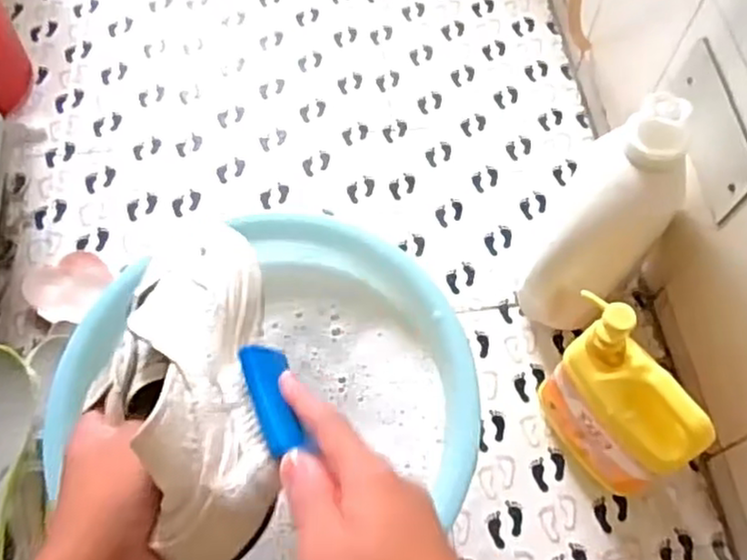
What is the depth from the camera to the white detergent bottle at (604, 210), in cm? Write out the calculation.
Edge pixels: (690, 104), (530, 321)
Actual span across the line of sight: about 28.3 cm
Span in the image = sqrt((690 - 530)^2 + (321 - 104)^2) = 270 px
Focal length: about 690 px
Depth = focal length * actual span / span in the image = 690 * 28.3 / 270 = 72.3 cm
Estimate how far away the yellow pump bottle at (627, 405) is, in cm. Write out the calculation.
Edge pixels: (581, 291), (697, 458)
Actual span across the line of sight: about 21.2 cm
Span in the image = sqrt((697 - 581)^2 + (458 - 291)^2) = 203 px
Depth = focal length * actual span / span in the image = 690 * 21.2 / 203 = 72.1 cm
